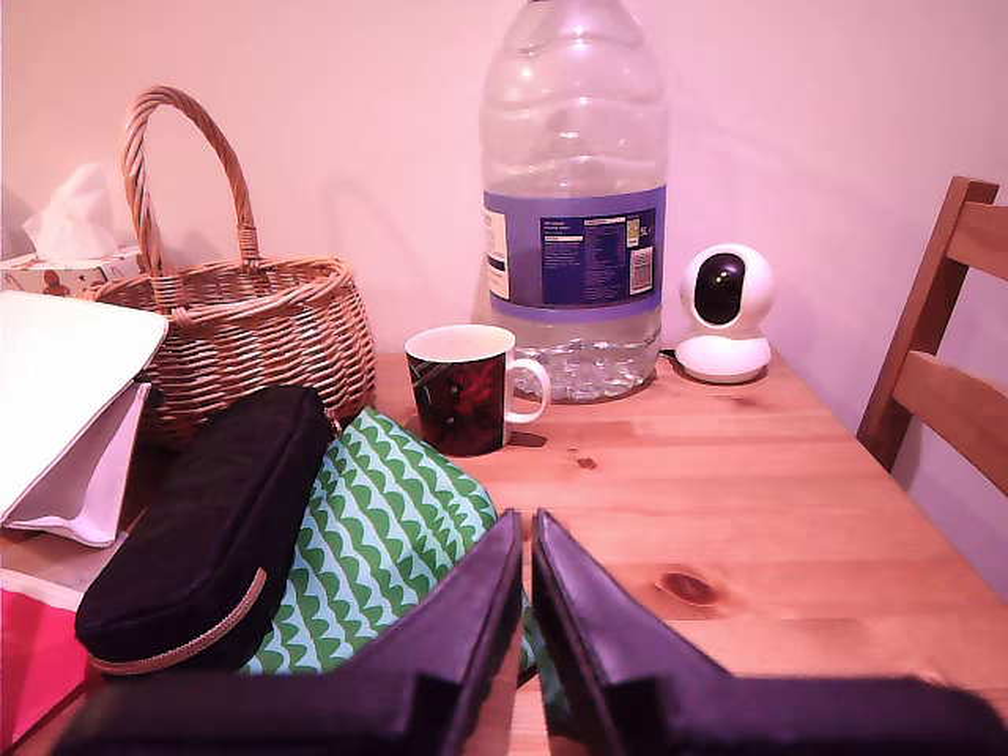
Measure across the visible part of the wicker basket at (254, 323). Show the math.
Physical size ≈ 22.1 cm
Edge pixels: (145, 92), (261, 387)
Size in pixels = √((261 - 145)² + (387 - 92)²) = 317 px
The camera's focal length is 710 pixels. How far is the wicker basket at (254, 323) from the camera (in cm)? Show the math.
Distance = focal length × physical size / size in pixels = 710 × 22.1 / 317 = 49.5 cm
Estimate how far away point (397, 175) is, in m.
0.682
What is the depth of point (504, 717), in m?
0.108
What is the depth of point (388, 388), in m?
0.671
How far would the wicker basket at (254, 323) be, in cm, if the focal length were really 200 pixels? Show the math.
Distance = focal length × physical size / size in pixels = 200 × 22.1 / 317 = 13.9 cm
